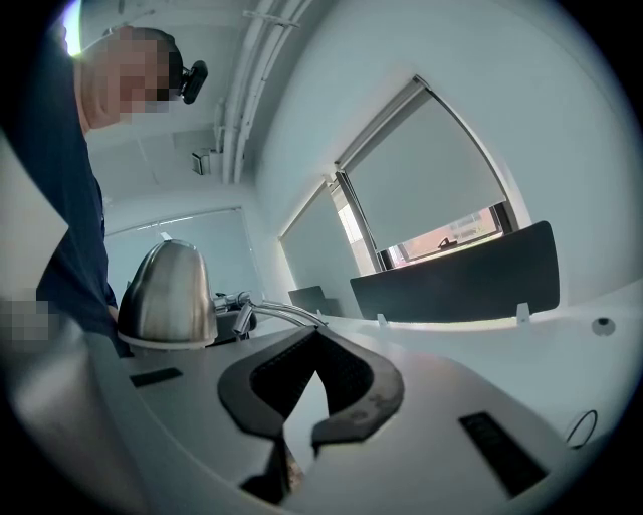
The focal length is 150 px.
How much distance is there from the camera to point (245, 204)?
2.16m

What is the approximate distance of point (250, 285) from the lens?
190.1cm

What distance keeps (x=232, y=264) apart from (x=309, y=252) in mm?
1116

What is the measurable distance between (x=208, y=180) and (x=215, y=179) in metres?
0.11

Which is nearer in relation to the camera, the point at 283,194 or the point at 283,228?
the point at 283,194

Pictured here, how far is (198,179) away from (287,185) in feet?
5.70

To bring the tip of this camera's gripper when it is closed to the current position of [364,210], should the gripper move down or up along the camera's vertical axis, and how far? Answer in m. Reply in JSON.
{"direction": "up", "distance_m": 0.336}

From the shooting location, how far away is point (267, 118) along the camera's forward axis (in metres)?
1.48

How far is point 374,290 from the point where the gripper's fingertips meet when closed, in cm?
65.3

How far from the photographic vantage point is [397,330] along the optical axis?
577 millimetres

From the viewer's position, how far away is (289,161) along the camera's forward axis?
4.172 feet

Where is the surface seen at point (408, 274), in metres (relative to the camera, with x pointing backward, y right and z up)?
(-0.526, 0.339, -0.076)

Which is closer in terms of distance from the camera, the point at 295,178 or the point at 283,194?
the point at 295,178

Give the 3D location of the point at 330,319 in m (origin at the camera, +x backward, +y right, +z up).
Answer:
(-1.074, 0.079, -0.486)

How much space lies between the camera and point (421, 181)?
616 mm

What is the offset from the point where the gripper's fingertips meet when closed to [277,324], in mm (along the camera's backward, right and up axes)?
(-1317, -414, -658)

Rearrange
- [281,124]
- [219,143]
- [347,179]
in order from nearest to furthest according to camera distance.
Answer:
1. [347,179]
2. [281,124]
3. [219,143]

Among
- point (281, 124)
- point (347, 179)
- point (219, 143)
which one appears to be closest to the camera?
point (347, 179)

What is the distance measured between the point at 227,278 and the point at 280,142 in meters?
1.73

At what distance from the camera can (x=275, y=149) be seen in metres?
1.47

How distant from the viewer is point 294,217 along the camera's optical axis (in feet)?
5.61

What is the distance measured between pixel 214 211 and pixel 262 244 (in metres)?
0.88

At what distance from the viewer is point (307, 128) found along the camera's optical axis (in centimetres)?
95.9

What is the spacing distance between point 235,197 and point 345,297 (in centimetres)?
214.9

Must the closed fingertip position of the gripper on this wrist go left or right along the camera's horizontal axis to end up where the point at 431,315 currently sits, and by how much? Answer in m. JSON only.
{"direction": "right", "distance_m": 0.424}

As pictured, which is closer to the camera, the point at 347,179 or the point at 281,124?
the point at 347,179

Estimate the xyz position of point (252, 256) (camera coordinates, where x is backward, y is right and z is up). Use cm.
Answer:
(-201.7, -93.4, -4.0)
